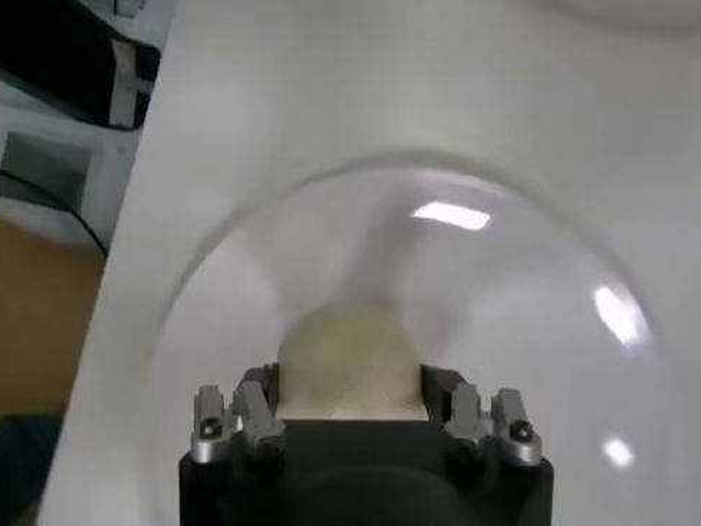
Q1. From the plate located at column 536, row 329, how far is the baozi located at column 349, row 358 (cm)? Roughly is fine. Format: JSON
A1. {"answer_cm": 14}

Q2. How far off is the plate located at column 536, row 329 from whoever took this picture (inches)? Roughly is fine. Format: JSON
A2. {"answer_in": 12}

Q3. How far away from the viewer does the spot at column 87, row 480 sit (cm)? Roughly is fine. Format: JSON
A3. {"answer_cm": 29}

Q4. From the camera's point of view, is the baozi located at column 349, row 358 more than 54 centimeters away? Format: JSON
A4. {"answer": false}

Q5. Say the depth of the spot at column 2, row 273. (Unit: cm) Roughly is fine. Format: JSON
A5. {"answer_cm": 106}

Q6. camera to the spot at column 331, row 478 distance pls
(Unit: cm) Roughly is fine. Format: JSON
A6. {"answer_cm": 14}

